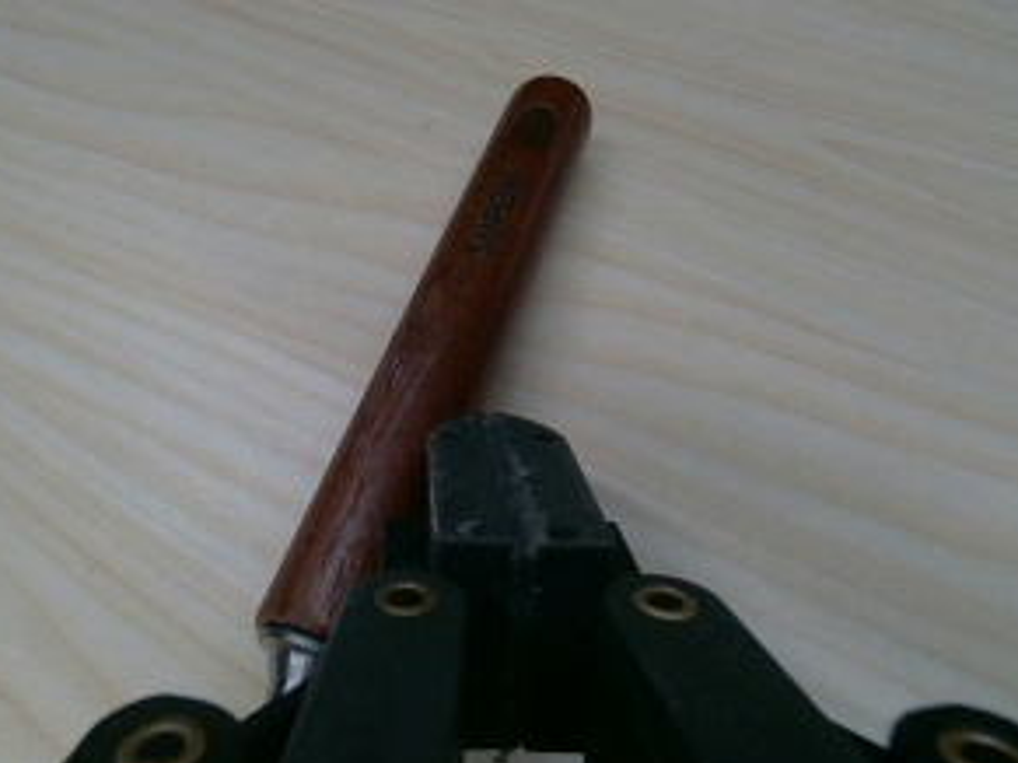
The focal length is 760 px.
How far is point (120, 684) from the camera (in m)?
0.107
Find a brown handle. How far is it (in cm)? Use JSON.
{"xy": [428, 376], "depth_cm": 10.5}
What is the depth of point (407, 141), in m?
0.171
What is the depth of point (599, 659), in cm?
6.9
